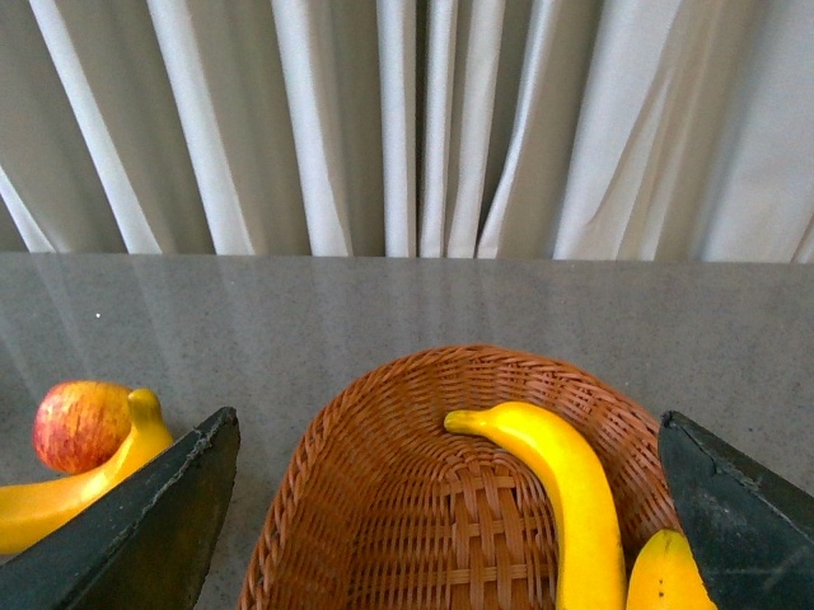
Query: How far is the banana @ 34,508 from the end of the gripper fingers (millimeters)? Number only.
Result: 337
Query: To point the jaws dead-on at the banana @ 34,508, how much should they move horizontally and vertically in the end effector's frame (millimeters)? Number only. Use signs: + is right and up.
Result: [-241, -195]
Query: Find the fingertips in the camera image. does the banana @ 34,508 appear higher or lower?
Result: lower
